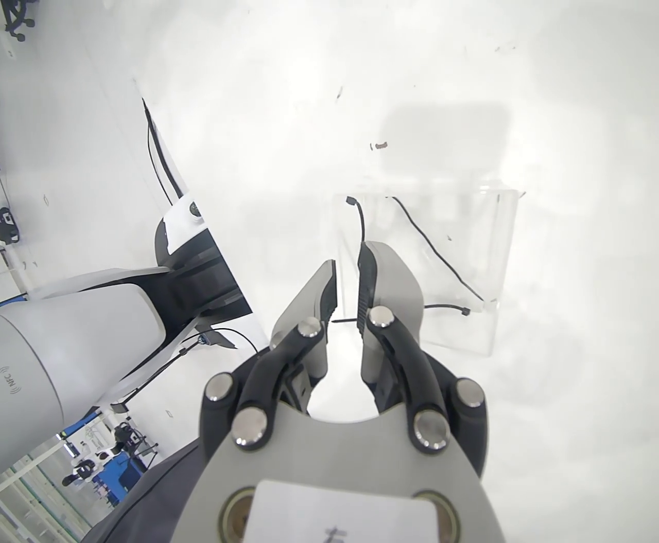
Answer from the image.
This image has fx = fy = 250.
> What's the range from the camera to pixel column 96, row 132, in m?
1.655 m.
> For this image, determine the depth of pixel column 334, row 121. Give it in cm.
16.6 cm.
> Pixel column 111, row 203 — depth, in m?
1.869 m.
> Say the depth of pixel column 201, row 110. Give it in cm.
21.4 cm.
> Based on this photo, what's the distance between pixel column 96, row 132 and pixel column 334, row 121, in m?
2.441 m.
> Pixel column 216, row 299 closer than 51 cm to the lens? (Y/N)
N.
